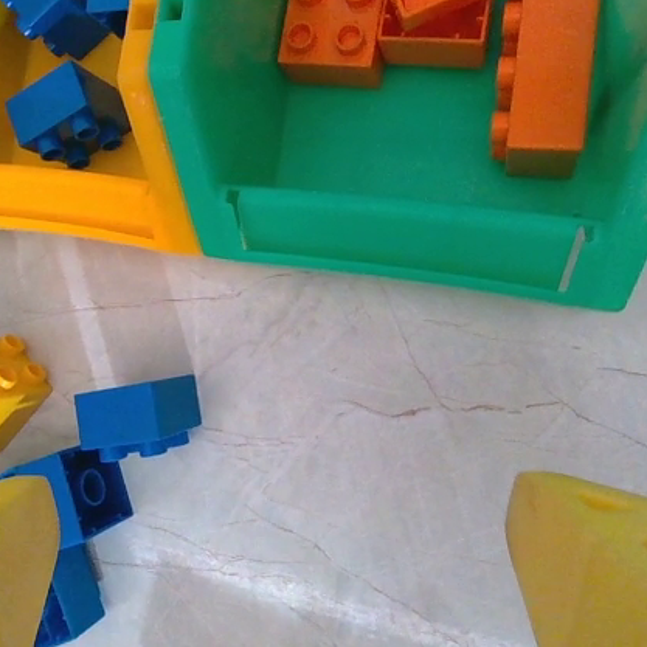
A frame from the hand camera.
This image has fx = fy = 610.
[request] What move in the gripper's own frame would carry the fingertips to the green bin at pixel (402, 238)? Roughly is fine.
[reply] Right 33 mm, then up 10 mm, then forward 83 mm
